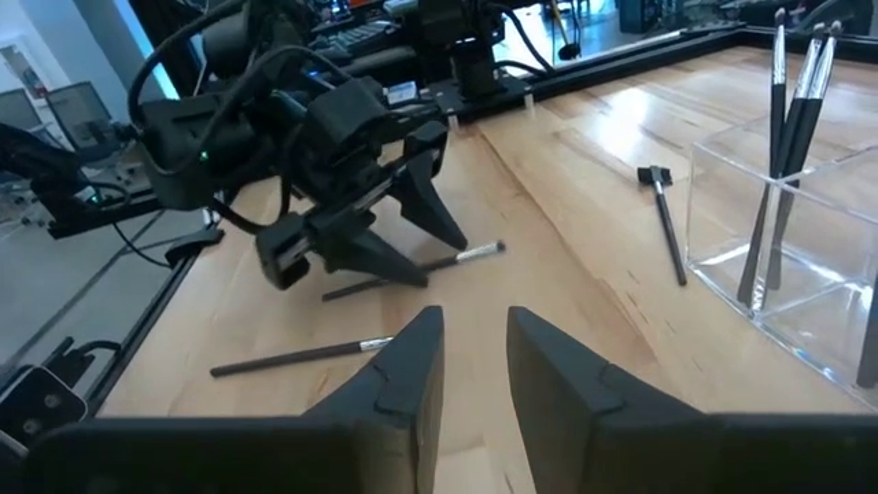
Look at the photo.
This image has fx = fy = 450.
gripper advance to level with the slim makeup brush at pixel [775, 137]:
137 mm.
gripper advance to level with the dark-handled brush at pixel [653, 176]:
260 mm.
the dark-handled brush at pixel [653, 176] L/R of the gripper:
Right.
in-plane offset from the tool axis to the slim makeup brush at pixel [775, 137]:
164 mm to the right and 30 mm up.
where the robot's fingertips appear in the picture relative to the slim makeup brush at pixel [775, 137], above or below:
Below.
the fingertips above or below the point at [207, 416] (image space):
Above.
